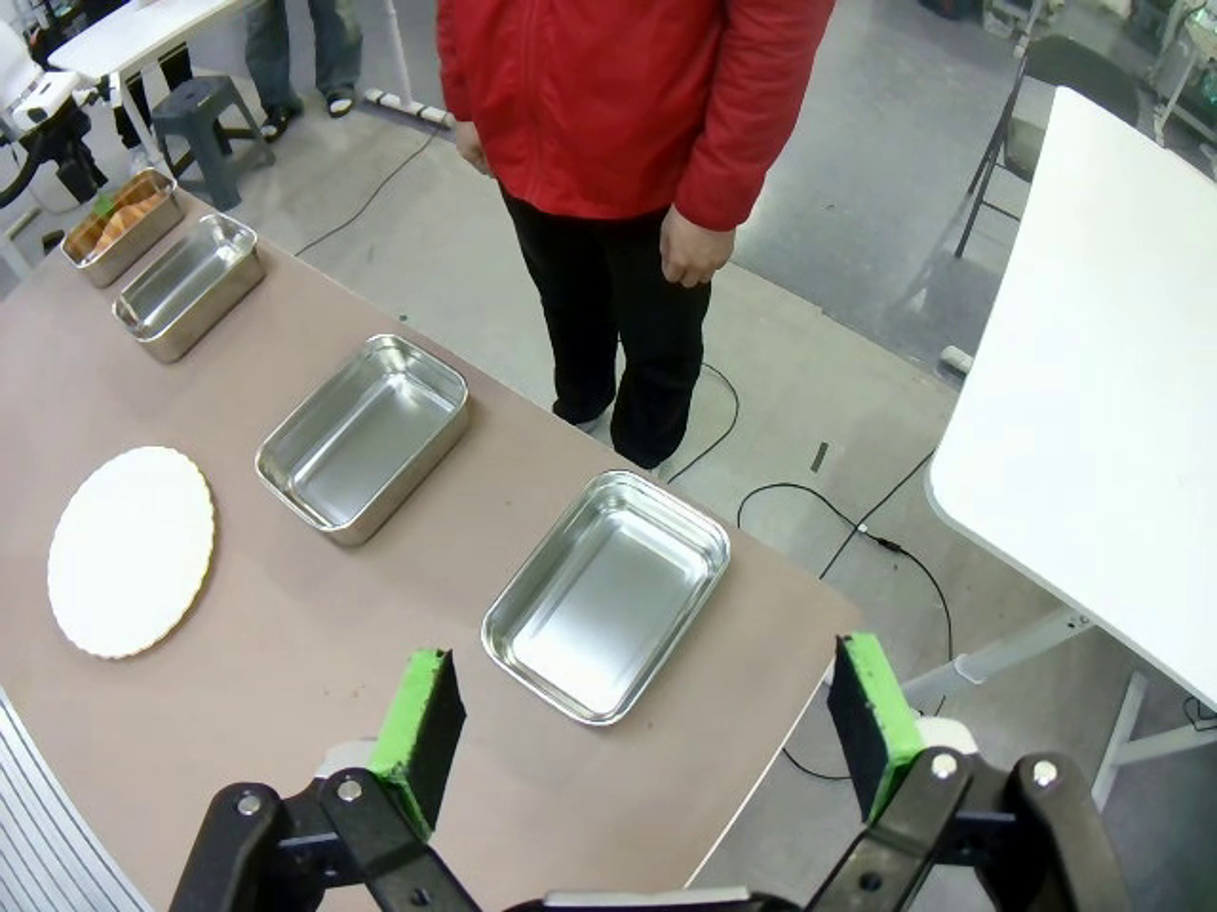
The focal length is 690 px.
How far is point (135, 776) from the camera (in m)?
0.465
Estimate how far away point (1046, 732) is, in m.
1.271
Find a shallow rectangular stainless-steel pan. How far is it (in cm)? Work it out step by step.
Position in the image: (605, 597)
Edge pixels: (537, 690), (676, 498)
Size in pixels = √((676 - 537)² + (690 - 498)²) = 237 px
True size ≈ 18.9 cm
Distance from the camera = focal length × true size / size in pixels = 690 × 18.9 / 237 = 55.0 cm
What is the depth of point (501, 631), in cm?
52.1
